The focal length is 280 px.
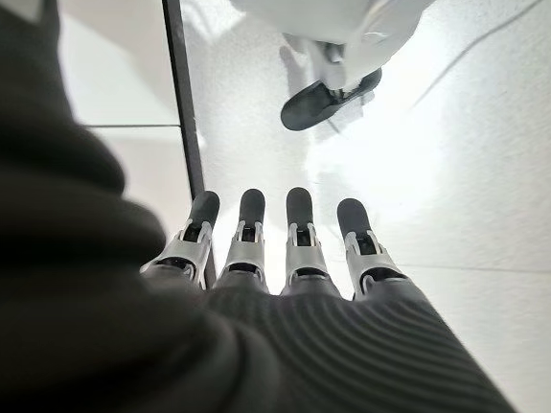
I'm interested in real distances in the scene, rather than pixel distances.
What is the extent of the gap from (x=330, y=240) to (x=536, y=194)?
13.18 inches

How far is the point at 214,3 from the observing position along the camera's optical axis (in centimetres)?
52.1

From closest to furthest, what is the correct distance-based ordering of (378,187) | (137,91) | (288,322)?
(288,322) → (137,91) → (378,187)

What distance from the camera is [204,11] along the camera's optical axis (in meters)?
0.529

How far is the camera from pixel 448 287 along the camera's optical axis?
1.832 feet

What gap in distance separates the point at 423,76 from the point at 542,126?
7.51 inches

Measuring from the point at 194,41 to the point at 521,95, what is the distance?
560 millimetres

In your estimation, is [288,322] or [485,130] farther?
[485,130]

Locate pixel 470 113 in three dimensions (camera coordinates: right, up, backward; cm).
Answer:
(30.8, 14.8, -48.0)

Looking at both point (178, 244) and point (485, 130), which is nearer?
point (178, 244)

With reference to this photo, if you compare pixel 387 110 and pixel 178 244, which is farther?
pixel 387 110

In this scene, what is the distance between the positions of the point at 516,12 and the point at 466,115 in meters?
0.151

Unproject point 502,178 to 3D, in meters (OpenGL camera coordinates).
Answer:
(0.367, 0.045, -0.493)

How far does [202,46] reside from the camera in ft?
1.792

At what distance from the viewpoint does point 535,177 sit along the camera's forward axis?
480mm

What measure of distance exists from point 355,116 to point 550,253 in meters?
0.390

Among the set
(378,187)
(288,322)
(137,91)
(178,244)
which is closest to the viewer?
(288,322)

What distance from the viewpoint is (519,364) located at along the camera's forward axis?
55.5cm

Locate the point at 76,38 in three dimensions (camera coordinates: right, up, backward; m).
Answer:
(-0.239, 0.202, -0.323)

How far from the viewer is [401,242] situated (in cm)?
56.1

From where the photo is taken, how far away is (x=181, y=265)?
0.315 feet

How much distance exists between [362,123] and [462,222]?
24.5 centimetres

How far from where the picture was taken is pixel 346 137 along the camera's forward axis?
53.3 cm
